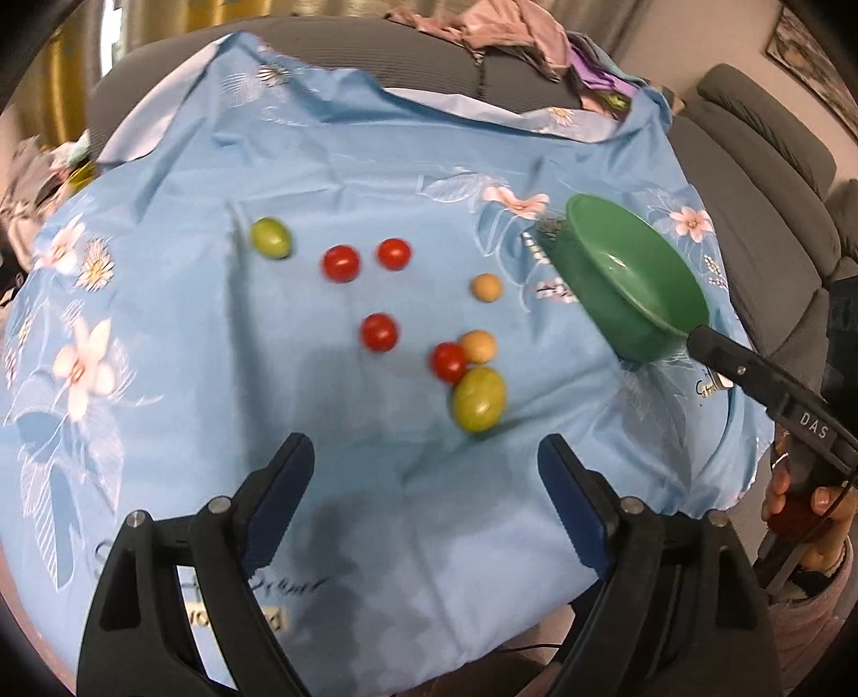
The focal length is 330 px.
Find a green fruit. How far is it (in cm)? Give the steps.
Pixel: (481, 393)
Edge pixels: (478, 366), (478, 432)
Apparent size = 432 - 366 = 66 px
Real size ≈ 4.3 cm
Distance = focal length * real size / apparent size = 330 * 4.3 / 66 = 21.5 cm
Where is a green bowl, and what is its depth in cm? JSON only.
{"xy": [633, 284], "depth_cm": 37.0}
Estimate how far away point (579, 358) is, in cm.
25.7
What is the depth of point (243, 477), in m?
0.140
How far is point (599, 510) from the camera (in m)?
0.067
